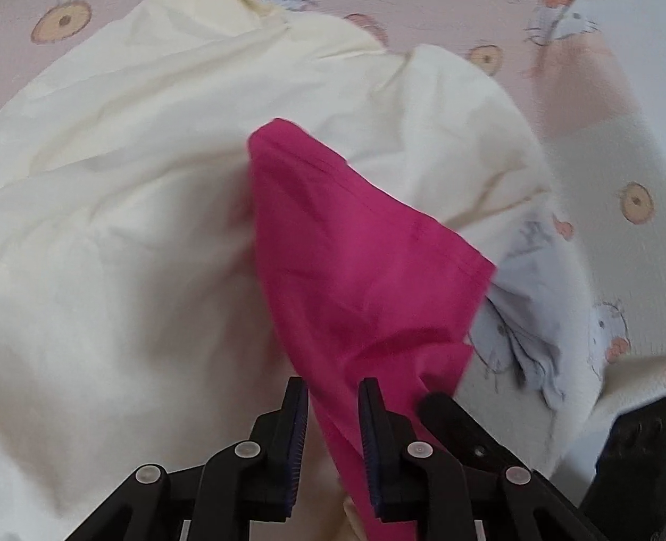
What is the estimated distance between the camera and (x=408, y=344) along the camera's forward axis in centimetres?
17.6

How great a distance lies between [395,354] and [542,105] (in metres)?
0.491

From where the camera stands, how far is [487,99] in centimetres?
25.9

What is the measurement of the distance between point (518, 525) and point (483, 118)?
309 mm

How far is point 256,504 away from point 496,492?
0.192ft

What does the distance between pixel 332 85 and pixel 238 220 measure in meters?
0.148

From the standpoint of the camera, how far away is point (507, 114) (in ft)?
0.867

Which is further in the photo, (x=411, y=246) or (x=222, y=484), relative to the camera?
(x=411, y=246)

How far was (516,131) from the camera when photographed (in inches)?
10.44

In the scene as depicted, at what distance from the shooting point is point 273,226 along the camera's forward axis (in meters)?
0.167

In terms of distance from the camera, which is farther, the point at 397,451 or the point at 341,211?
the point at 341,211

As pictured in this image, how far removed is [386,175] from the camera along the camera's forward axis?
0.752 ft

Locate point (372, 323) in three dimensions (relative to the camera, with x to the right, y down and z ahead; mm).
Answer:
(21, 28, 173)

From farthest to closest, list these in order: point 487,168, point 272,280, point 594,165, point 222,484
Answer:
point 594,165, point 487,168, point 272,280, point 222,484

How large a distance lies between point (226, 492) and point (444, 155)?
26.6 cm

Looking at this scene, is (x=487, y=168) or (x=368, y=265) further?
(x=487, y=168)

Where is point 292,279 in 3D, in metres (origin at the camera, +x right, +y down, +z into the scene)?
(-0.020, 0.004, 0.161)

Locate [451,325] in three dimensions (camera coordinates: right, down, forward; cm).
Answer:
(6.9, 3.1, 18.1)

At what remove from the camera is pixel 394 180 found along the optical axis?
231mm

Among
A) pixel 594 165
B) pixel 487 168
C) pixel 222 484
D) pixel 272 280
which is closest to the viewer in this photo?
pixel 222 484

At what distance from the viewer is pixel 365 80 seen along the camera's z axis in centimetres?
24.4

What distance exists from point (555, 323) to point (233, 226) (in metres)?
0.256

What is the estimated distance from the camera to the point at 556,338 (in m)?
0.224
